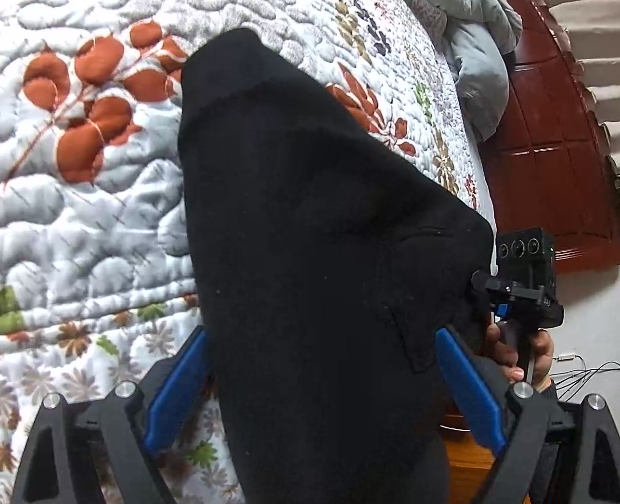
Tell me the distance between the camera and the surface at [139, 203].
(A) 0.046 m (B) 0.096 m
(B) 0.096 m
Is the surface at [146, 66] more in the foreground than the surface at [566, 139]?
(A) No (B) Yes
(B) Yes
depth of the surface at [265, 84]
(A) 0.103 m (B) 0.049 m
(A) 0.103 m
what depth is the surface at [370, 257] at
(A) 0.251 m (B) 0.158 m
(B) 0.158 m
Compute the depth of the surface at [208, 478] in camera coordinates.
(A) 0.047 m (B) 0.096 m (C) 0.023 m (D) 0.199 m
(B) 0.096 m
